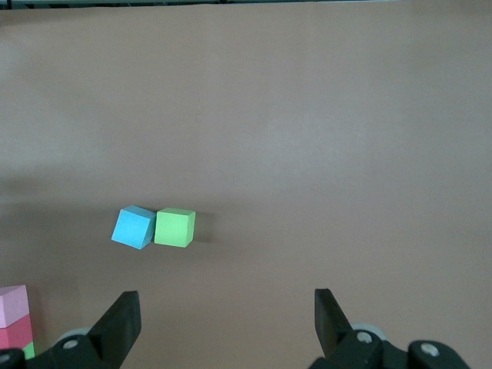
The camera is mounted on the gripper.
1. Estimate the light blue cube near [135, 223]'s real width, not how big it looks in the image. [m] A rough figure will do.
0.07 m or so.
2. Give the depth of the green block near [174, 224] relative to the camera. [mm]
The depth is 547 mm.
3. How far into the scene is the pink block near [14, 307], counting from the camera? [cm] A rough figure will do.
About 58 cm.
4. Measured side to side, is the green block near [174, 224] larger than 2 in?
Yep.
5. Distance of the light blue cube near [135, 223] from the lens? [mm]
550 mm from the camera.
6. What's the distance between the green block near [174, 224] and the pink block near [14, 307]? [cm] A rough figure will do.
Approximately 37 cm.
